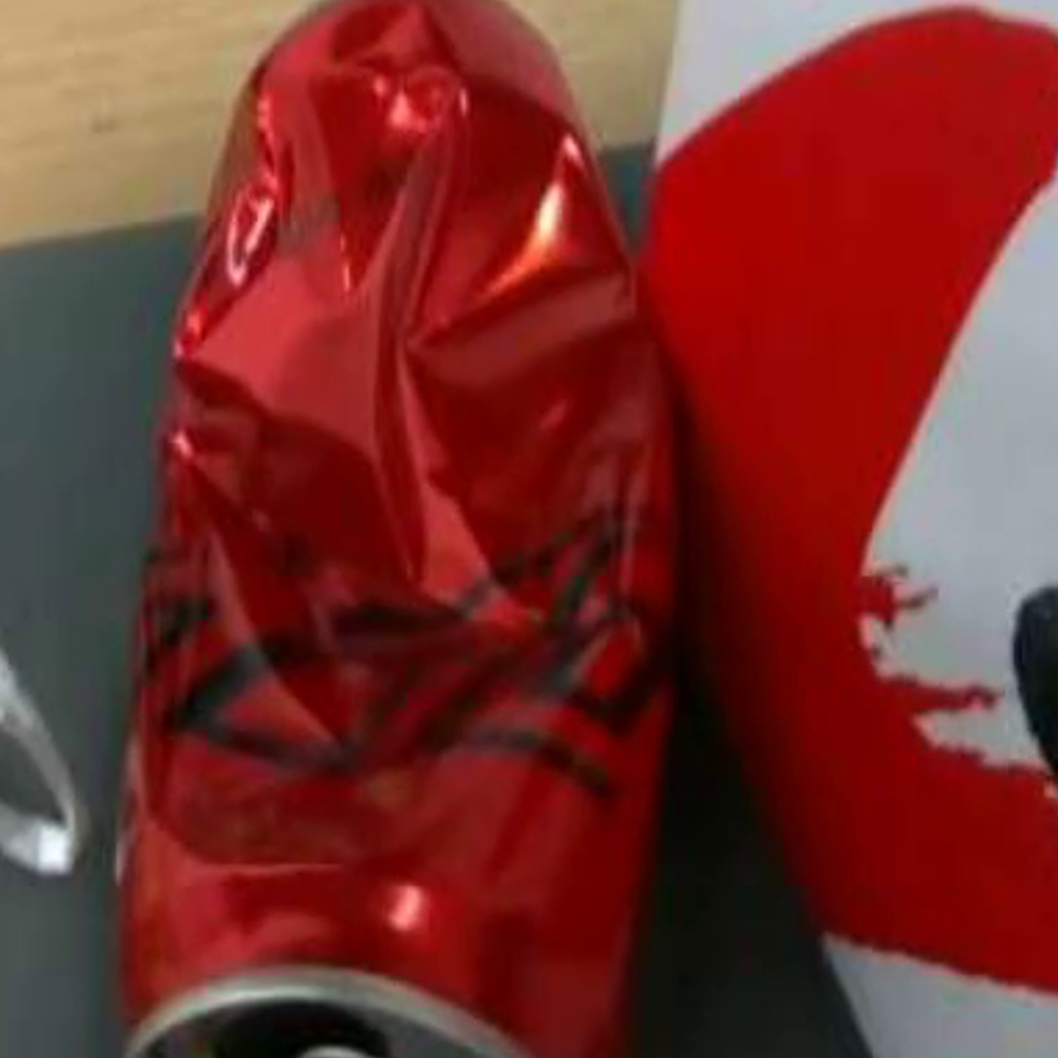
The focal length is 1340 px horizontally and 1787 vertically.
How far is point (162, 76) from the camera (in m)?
0.301
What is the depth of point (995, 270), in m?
0.126
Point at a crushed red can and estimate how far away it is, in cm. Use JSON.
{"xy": [414, 585], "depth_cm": 16.5}
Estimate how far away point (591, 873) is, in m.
0.150
